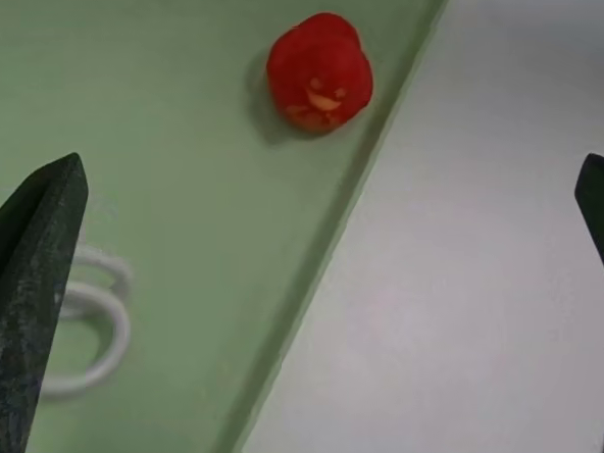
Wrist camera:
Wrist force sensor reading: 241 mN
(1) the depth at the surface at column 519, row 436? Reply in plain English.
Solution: The surface at column 519, row 436 lies at roughly 272mm from the camera.
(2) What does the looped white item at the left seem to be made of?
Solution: It looks like smooth plastic or rubber, though it is too blurry to be sure.
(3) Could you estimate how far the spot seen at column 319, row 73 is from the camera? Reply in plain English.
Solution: The scene depth at the spot seen at column 319, row 73 is 262mm.
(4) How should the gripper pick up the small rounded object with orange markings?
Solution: Close the fingers gently around its sides, so that it is neither squashed nor sent rolling away.
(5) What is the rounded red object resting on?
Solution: It is resting on the green surface.
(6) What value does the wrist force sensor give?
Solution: The wrist force sensor reads 241 mN.
